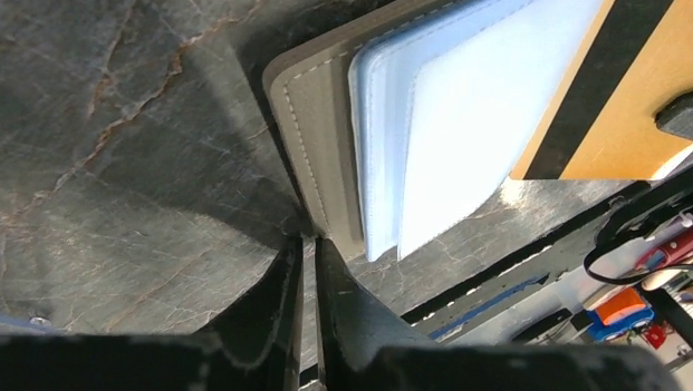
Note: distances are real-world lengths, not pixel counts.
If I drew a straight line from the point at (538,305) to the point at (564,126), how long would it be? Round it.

39 centimetres

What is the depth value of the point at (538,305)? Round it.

50 centimetres

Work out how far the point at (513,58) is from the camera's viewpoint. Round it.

11 centimetres

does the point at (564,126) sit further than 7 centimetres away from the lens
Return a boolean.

true

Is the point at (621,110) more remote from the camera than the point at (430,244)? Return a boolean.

false

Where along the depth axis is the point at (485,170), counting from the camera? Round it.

15 centimetres

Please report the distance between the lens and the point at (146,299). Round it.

13 centimetres

